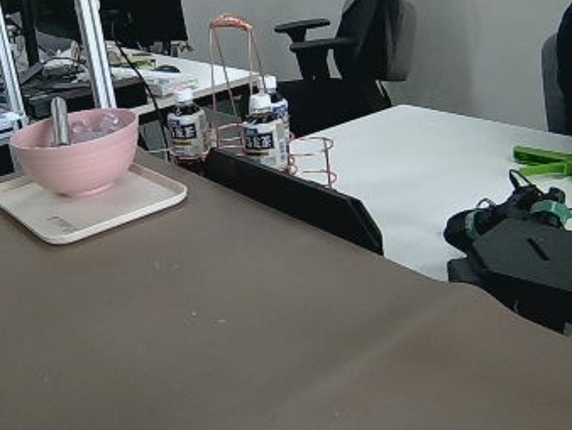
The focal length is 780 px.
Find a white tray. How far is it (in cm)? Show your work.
Location: (61, 219)
Opposite edges: (11, 213), (184, 194)
Span in the image = √((184 − 11)² + (213 − 194)²) = 174 px
True span ≈ 26.2 cm
Distance from the camera = focal length × true span / span in the image = 780 × 26.2 / 174 = 117.4 cm
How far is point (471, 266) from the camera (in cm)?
78.6
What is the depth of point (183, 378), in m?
0.695
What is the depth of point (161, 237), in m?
0.999
